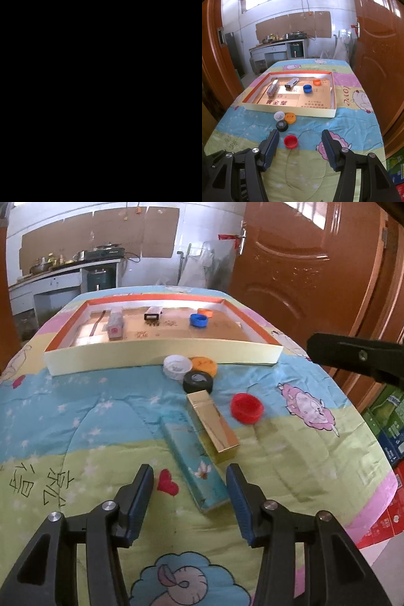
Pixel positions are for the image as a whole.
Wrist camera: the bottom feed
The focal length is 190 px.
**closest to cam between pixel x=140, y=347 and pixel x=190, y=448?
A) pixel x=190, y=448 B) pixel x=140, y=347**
A)

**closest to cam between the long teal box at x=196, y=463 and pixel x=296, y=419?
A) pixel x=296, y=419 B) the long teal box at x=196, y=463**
B)

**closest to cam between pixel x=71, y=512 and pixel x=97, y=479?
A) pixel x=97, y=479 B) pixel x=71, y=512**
B)

